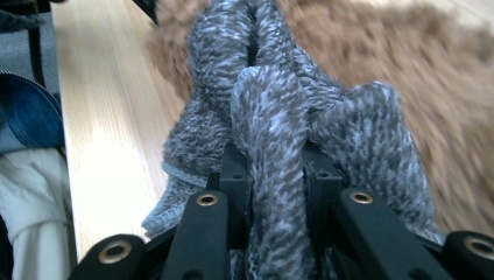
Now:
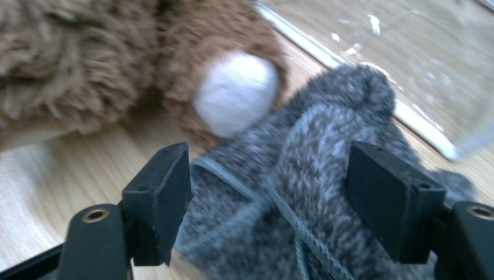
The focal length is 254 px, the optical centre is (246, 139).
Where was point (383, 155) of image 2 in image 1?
on the gripper
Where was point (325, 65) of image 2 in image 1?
out of view
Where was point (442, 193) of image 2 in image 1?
on the gripper
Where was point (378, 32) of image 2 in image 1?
out of view
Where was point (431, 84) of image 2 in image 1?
out of view
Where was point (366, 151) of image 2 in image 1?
on the gripper
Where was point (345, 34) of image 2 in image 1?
out of view
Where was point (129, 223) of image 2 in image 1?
on the gripper
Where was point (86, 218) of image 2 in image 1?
on the gripper
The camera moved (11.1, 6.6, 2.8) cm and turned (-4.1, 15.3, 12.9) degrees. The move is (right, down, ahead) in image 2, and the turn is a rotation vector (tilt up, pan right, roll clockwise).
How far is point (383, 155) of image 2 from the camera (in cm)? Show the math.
Match in image 1: it moves with the camera, so can't triangulate
Depth ≈ 7.9 cm
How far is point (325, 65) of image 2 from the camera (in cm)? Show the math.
Match in image 1: out of view, so can't triangulate
Depth ≈ 20.3 cm
